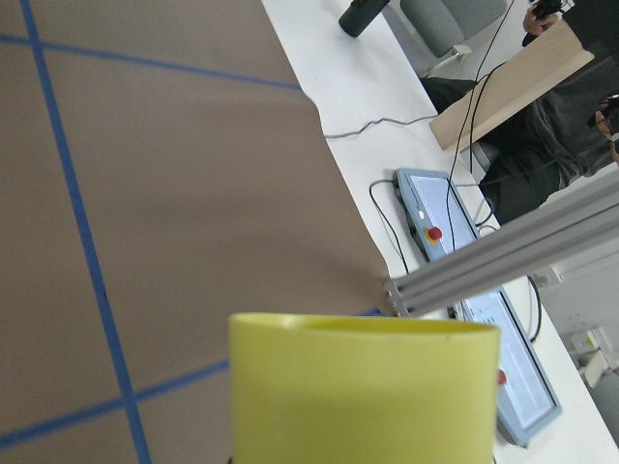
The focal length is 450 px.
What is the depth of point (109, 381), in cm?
37.8
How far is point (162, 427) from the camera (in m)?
0.386
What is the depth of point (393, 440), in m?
0.111
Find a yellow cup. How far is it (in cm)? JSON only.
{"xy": [332, 389], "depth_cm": 11.1}
